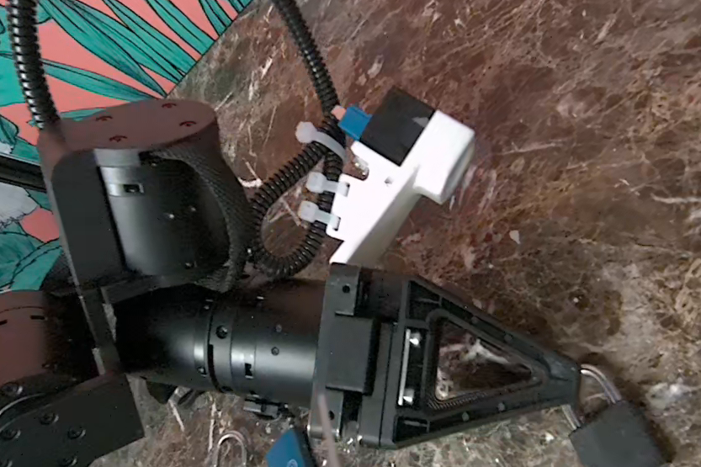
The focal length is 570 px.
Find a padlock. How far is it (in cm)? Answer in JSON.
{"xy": [618, 446], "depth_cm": 23.2}
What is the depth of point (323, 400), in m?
0.215
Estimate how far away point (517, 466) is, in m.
0.277
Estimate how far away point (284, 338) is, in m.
0.245
